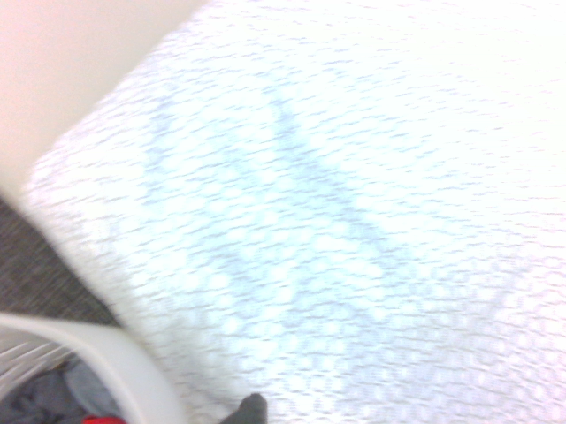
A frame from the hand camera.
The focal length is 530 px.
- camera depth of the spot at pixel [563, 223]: 294 millimeters
